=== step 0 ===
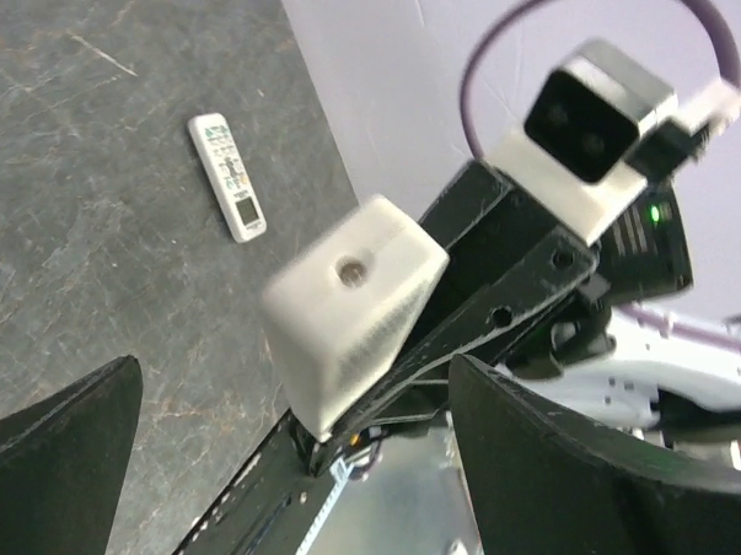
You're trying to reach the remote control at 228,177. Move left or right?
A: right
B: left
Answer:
B
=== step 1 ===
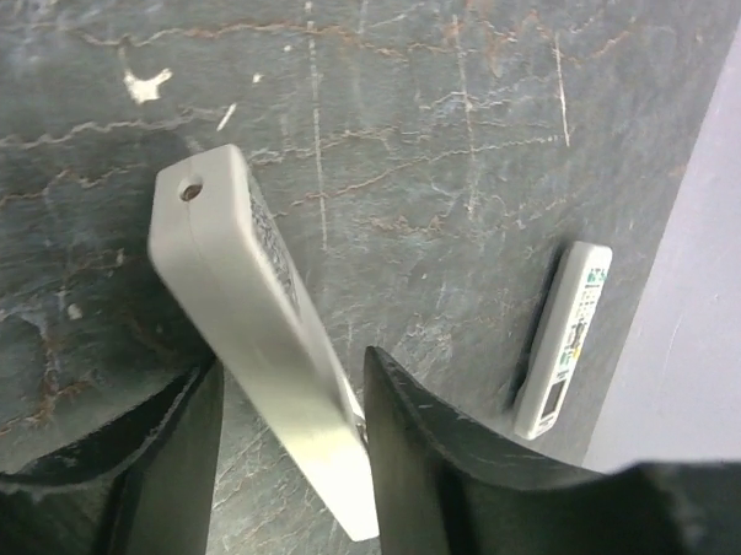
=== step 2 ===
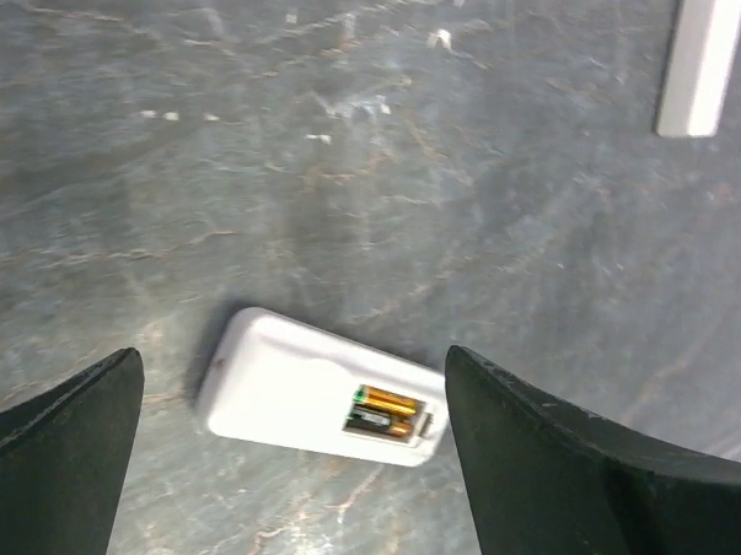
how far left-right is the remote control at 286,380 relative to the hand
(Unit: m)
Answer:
left 0.003 m
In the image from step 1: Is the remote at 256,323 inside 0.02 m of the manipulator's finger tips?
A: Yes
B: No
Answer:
B
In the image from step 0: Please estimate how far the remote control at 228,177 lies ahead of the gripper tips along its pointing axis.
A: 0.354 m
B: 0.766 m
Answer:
A
